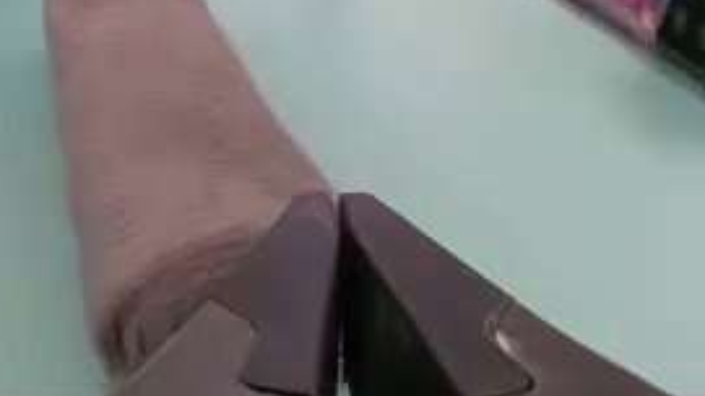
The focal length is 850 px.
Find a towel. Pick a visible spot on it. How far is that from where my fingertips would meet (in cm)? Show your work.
Where the fingertips would meet: pixel (335, 236), depth ≈ 11.0 cm
Towel: pixel (188, 168), depth ≈ 28.4 cm
Ahead = object depth - fingertip depth = 28.4 - 11.0 = 17.4 cm
Right of the fingertips ≈ -3.3 cm
Down from the fingertips ≈ 0.7 cm
Total distance = √(ahead² + right² + down²) = √(17.4² + (-3.3)² + 0.7²) = 17.7 cm
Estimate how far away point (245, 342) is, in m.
0.067
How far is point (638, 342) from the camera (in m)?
0.299
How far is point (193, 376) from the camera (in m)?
0.062
